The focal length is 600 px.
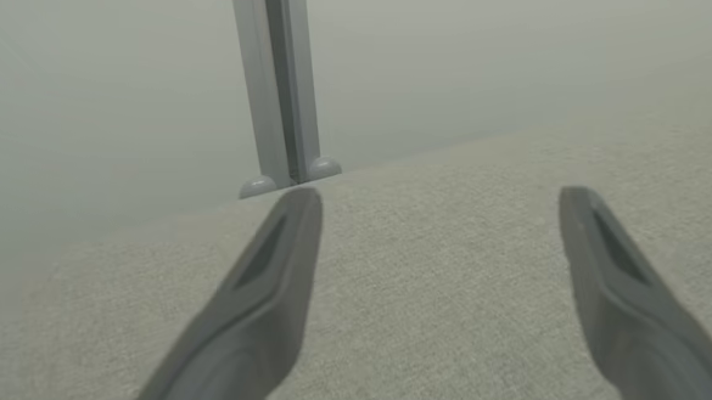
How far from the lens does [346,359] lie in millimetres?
215

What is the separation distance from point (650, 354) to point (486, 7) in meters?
0.65

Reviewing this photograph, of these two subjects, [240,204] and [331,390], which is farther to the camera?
[240,204]

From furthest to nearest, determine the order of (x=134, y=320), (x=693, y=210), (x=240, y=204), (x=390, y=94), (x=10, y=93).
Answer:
(x=390, y=94)
(x=10, y=93)
(x=240, y=204)
(x=693, y=210)
(x=134, y=320)

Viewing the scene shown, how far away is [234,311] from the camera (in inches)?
2.94

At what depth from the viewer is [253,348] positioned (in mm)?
73

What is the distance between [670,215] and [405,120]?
1.453ft

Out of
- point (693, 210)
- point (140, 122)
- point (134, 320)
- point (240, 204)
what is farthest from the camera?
point (140, 122)

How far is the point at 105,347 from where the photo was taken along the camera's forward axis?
0.789 feet

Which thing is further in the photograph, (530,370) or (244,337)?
(530,370)

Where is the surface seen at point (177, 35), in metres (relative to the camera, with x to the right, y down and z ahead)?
(-0.160, -0.149, 0.560)

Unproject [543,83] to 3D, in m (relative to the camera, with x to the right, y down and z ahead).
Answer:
(0.242, -0.151, 0.743)

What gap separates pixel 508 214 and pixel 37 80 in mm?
431

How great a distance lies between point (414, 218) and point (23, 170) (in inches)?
16.16

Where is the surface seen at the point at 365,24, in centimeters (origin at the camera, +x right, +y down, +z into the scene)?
(1.0, -18.4, 62.4)

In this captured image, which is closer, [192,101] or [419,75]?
[192,101]

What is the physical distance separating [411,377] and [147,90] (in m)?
0.45

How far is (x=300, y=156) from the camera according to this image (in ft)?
2.20

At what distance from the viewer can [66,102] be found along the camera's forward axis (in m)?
0.55

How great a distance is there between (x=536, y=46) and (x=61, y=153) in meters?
0.53

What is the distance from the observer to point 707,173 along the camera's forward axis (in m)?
0.31

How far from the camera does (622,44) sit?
2.504ft

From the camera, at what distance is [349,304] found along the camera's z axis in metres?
0.24
